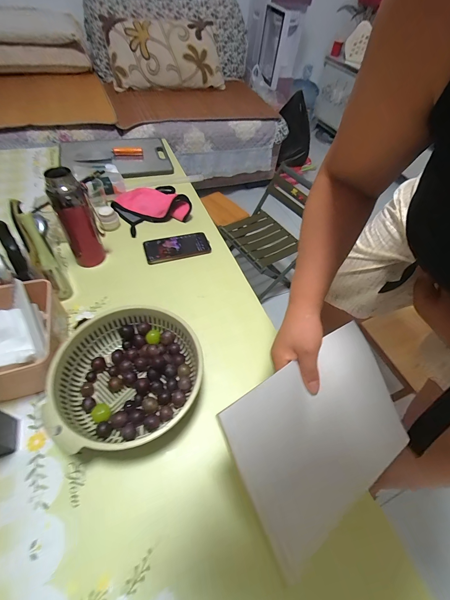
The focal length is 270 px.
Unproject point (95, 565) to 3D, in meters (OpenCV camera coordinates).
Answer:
(-0.164, 0.335, 0.356)

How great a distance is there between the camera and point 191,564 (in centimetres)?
36.5

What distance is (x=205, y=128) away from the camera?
1355mm

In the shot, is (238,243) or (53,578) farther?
(238,243)

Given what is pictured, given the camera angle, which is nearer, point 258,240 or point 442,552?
point 258,240

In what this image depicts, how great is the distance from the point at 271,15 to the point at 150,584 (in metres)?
2.745

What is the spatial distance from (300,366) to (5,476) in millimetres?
446

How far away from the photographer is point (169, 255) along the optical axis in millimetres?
670

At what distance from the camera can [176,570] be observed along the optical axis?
361mm

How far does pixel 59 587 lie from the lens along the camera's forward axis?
34.4cm

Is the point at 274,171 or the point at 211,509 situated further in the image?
the point at 274,171

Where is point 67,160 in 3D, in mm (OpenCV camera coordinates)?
(-512, -454, 858)

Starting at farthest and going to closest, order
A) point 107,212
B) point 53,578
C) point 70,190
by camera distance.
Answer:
point 107,212
point 70,190
point 53,578

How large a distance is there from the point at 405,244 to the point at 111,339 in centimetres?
57.3

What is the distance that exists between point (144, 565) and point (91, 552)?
7.1 centimetres

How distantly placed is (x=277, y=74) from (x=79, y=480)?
223.7 centimetres

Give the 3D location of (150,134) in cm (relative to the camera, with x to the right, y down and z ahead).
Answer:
(-36.4, -81.3, 128.5)

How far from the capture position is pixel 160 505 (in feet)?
1.300

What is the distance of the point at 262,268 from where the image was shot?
101.9 cm

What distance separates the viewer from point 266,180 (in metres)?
1.806

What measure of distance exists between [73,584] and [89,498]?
84 millimetres

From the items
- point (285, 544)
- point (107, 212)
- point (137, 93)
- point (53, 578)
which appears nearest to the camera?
point (285, 544)

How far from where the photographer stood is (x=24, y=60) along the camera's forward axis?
1.470m
